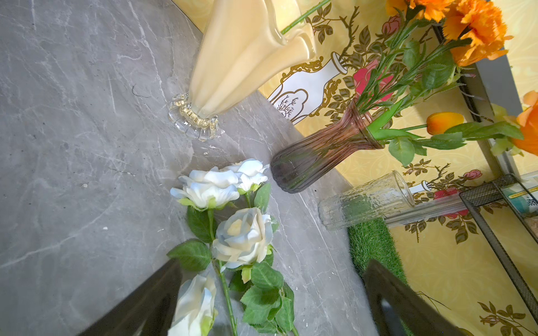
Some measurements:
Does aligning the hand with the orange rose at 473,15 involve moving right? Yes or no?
Yes
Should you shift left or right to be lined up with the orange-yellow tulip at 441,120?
Right
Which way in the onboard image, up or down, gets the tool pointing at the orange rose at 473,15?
Up
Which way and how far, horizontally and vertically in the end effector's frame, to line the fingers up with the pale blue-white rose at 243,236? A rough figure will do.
Left 3 cm, down 8 cm
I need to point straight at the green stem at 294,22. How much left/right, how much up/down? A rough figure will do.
Right 3 cm, up 13 cm
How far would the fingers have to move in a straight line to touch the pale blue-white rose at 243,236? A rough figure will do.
About 13 cm
